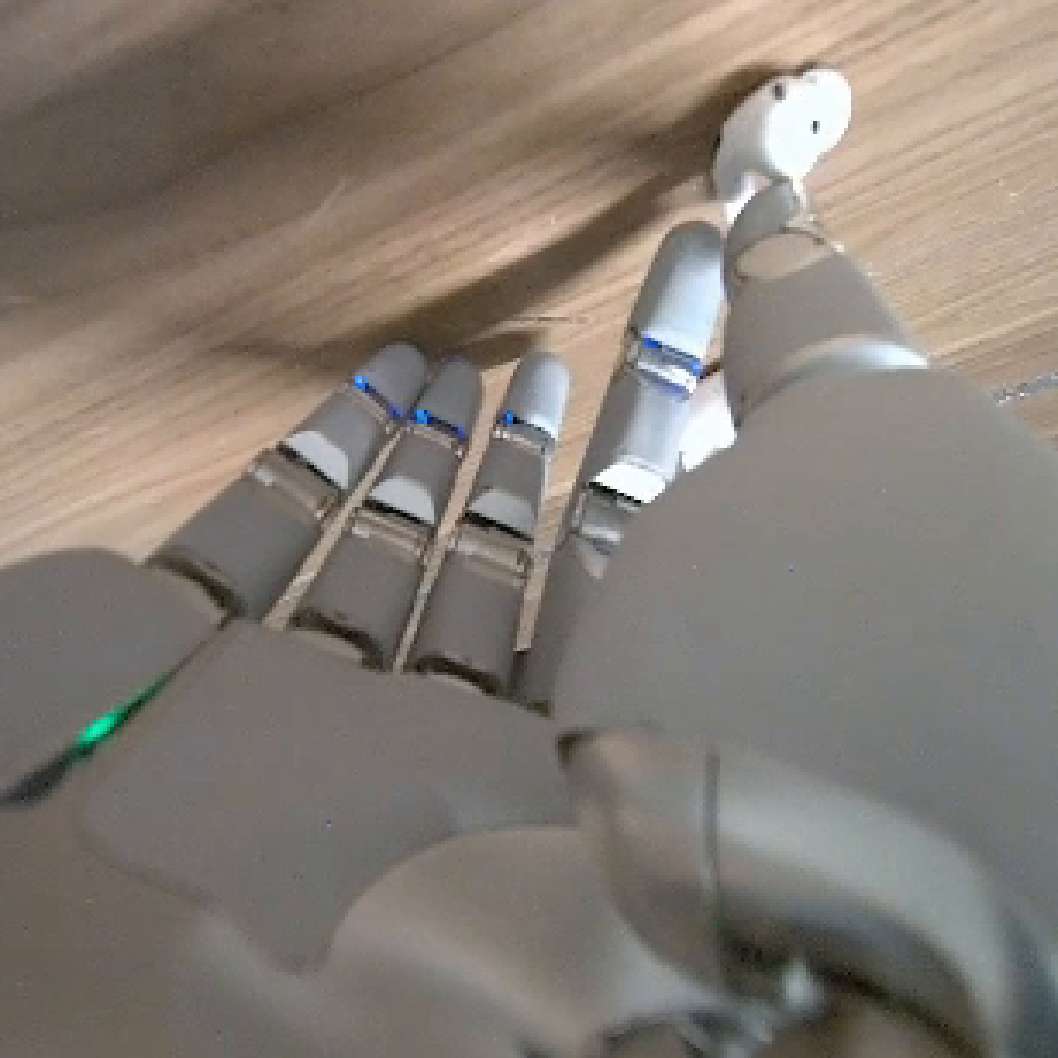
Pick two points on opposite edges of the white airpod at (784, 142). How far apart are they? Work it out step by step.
Actual span ≈ 1.6 cm
Edges: (743, 100), (811, 169)
Span in the image = sqrt((811 - 743)^2 + (169 - 100)^2) = 97 px
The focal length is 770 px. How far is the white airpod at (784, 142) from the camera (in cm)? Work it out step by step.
Distance from the camera = focal length * actual span / span in the image = 770 * 1.6 / 97 = 12.7 cm
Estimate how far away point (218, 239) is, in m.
0.143
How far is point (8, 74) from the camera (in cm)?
10.9
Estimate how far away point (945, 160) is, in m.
0.162
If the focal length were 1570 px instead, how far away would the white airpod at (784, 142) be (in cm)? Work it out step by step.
Distance from the camera = focal length * actual span / span in the image = 1570 * 1.6 / 97 = 25.9 cm
